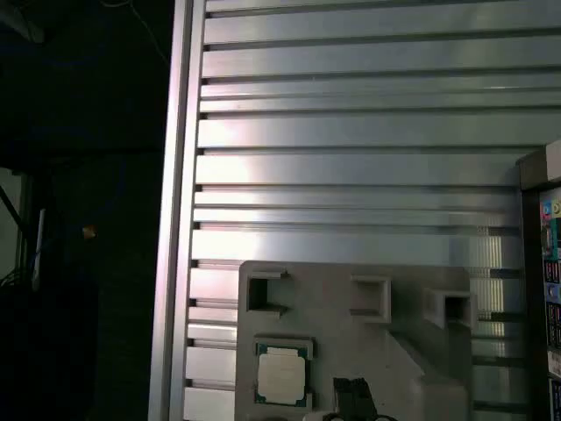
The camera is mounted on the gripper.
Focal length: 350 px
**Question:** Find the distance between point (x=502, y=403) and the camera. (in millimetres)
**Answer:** 308mm

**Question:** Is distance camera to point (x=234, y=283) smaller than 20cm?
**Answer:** no

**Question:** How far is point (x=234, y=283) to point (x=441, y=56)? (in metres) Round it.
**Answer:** 0.31m

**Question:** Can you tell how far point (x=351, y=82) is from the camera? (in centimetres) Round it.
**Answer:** 36cm

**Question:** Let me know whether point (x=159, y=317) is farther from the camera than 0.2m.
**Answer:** yes

